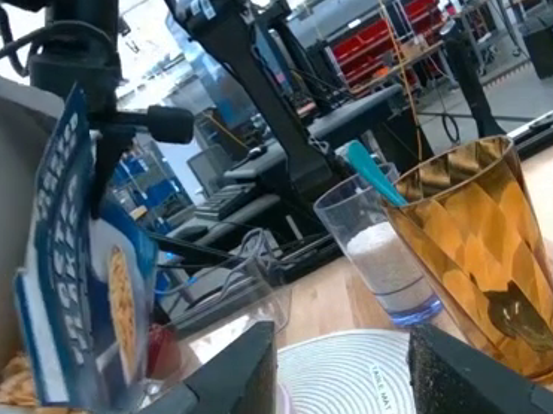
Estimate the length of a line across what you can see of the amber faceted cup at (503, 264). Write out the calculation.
Physical size ≈ 6.9 cm
Opposite edges: (437, 289), (544, 249)
Size in the image = √((544 - 437)² + (289 - 249)²) = 114 px
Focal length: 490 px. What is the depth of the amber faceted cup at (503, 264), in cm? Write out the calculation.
Distance = focal length × physical size / size in the image = 490 × 6.9 / 114 = 29.7 cm
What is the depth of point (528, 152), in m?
0.743
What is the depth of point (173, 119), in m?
0.410
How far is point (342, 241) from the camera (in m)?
0.455
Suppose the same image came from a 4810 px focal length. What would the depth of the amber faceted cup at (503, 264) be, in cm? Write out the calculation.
Distance = focal length × physical size / size in the image = 4810 × 6.9 / 114 = 291.1 cm
